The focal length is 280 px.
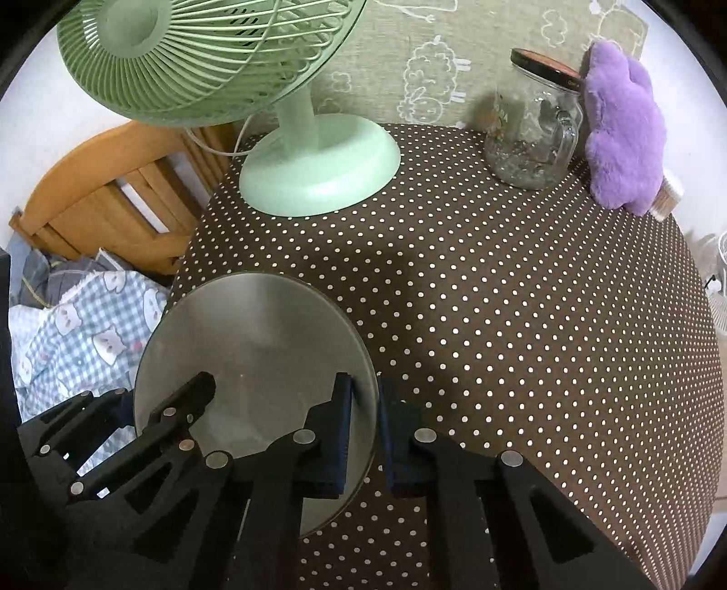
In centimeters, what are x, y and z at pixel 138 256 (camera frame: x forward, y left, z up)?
(53.5, 56.4, 13.6)

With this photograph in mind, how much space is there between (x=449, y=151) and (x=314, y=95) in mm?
176

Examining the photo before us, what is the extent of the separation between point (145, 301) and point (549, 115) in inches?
28.54

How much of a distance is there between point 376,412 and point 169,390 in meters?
0.11

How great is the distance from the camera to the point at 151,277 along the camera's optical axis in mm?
624

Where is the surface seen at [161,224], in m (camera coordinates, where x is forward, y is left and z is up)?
(0.461, 0.422, 0.181)

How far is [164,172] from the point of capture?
328mm

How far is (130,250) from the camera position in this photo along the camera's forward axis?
50.6cm

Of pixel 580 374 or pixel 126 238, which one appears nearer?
pixel 580 374

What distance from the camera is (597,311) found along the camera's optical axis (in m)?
0.17

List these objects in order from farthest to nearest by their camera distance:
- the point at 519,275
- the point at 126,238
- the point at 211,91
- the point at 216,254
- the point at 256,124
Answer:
the point at 126,238 > the point at 256,124 > the point at 216,254 > the point at 519,275 > the point at 211,91

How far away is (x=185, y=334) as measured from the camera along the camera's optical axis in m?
0.13

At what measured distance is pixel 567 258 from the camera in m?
0.20

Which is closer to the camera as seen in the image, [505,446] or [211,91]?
[211,91]

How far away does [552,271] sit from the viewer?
19.2 cm

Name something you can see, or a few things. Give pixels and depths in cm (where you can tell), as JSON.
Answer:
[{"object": "green desk fan", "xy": [318, 168], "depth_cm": 23.0}, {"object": "purple plush toy", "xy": [622, 122]}, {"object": "lidded glass jar", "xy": [531, 136]}]

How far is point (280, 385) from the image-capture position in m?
0.14

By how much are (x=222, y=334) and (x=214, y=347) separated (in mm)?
10
